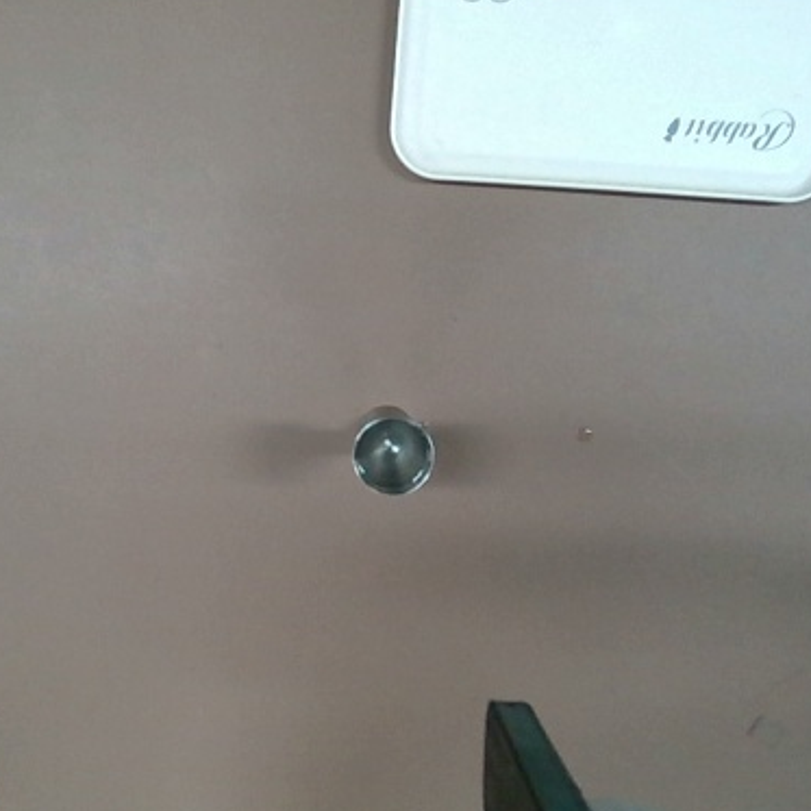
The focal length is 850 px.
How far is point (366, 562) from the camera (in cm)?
62.6
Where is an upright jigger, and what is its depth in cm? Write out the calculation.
Position in the image: (392, 451)
Edge pixels: (393, 409), (393, 494)
Span in the image = 494 − 409 = 85 px
Physical span ≈ 6.0 cm
Depth = focal length × physical span ÷ span in the image = 850 × 6.0 ÷ 85 = 60.0 cm
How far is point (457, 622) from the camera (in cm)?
63.0
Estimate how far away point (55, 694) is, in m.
0.65
